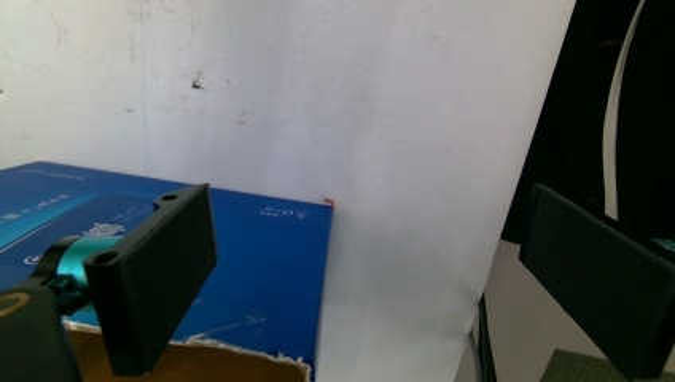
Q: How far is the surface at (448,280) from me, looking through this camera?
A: About 12.0 inches
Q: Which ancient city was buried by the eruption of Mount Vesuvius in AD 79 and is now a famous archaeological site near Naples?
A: The city was Pompeii.
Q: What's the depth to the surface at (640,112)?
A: About 12.9 inches
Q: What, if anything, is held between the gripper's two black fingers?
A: Nothing
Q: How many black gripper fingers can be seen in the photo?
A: Two
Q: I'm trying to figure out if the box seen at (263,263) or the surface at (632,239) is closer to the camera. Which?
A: The surface at (632,239)
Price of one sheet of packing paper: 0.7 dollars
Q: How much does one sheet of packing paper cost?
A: One sheet of packing paper costs 0.7 dollars.
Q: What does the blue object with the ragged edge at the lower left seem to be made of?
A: Cardboard
